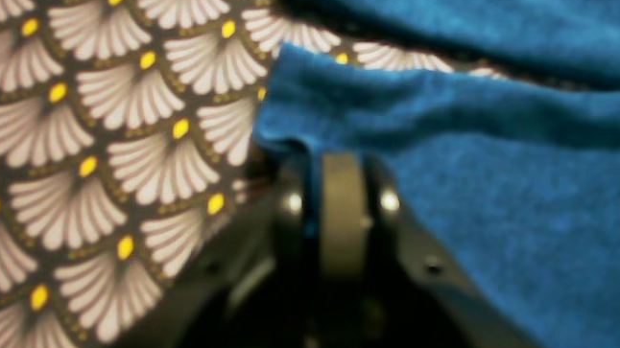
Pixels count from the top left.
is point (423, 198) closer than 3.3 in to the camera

no

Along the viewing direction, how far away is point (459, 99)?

Somewhere near 16.8 cm.

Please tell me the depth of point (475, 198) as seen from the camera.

Looks like 15.6 cm.

